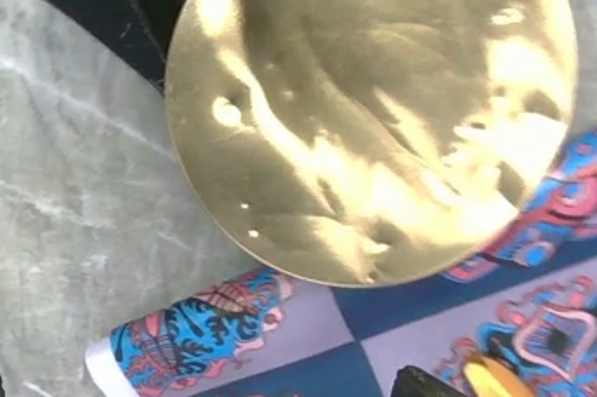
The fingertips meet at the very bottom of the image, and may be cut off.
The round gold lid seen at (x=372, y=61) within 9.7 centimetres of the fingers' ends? yes
